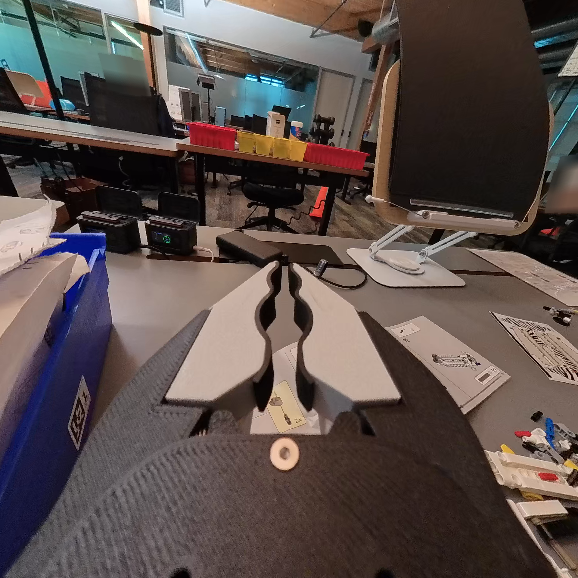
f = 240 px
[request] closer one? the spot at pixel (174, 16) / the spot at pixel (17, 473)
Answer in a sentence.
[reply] Looking at the spot at pixel (174, 16) and the spot at pixel (17, 473), the camera sits closer to the spot at pixel (17, 473).
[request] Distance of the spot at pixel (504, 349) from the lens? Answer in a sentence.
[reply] The image puts the spot at pixel (504, 349) at a depth of 35.1 cm.
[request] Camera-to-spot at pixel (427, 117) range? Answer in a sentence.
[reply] From the lens, the spot at pixel (427, 117) is about 35.6 cm away.
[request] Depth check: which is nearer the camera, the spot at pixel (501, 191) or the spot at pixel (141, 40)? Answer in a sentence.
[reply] In the comparison between the spot at pixel (501, 191) and the spot at pixel (141, 40), the closer to the camera is the spot at pixel (501, 191).
